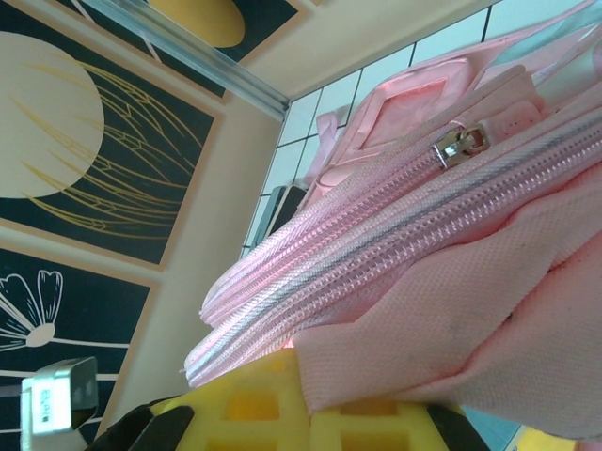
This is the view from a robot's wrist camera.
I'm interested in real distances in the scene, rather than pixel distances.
- straight-line distance the spot at (584, 189) to the spot at (442, 74): 11.3 inches
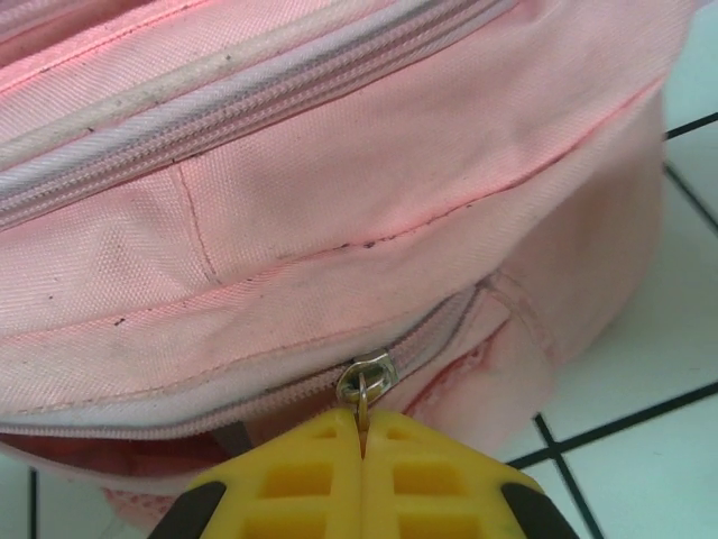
- straight-line distance the spot at (408, 176) to the spot at (175, 219): 1.9 inches
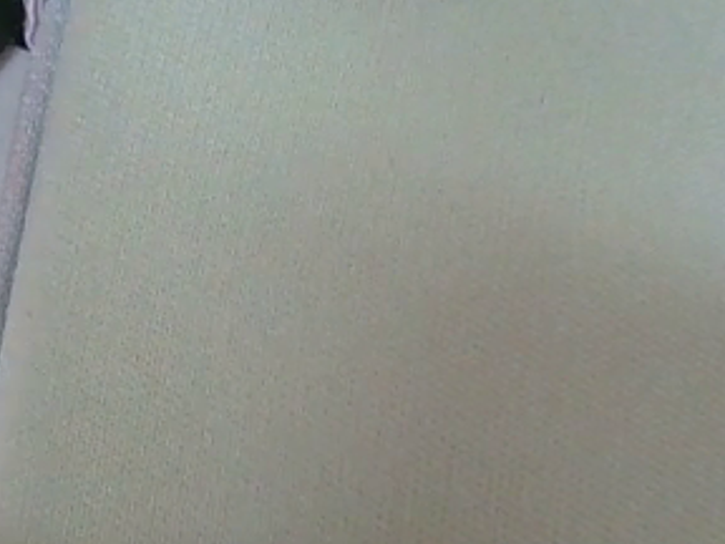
- straight-line distance the spot at (106, 457) to the spot at (487, 399): 1.1 inches
